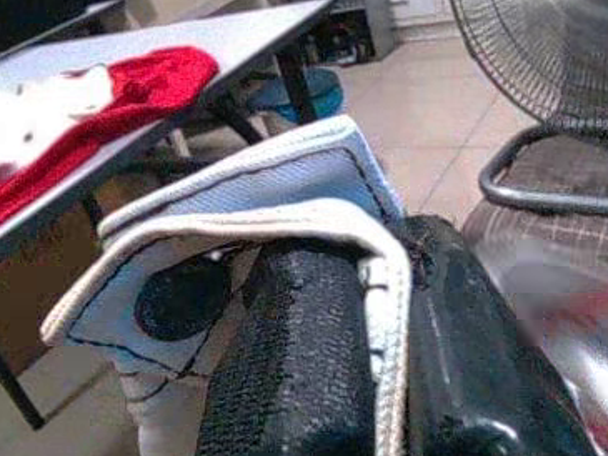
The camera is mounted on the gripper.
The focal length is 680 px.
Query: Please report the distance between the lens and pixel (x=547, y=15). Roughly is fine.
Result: 30 inches.
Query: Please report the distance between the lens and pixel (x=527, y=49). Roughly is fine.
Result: 32 inches.
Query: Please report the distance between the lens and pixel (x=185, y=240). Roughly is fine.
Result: 4 inches.
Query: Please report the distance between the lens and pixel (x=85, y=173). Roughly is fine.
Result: 23 inches.
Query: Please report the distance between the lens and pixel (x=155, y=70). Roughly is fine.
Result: 30 inches.
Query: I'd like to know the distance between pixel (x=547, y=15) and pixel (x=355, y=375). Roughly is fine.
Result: 32 inches.
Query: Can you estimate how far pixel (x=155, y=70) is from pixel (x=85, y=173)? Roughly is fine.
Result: 9 inches.
